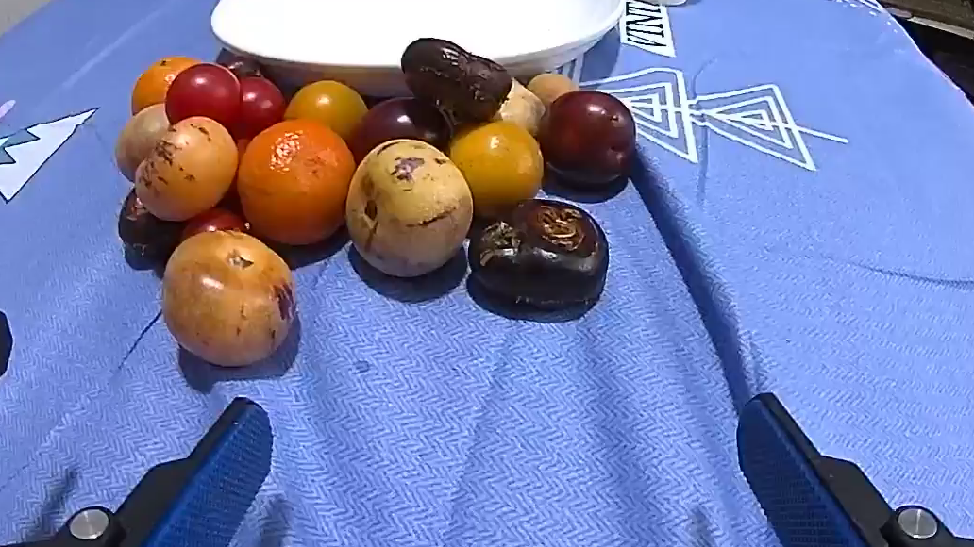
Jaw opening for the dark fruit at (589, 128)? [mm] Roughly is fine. roughly 39 millimetres
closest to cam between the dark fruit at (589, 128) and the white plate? The dark fruit is closer.
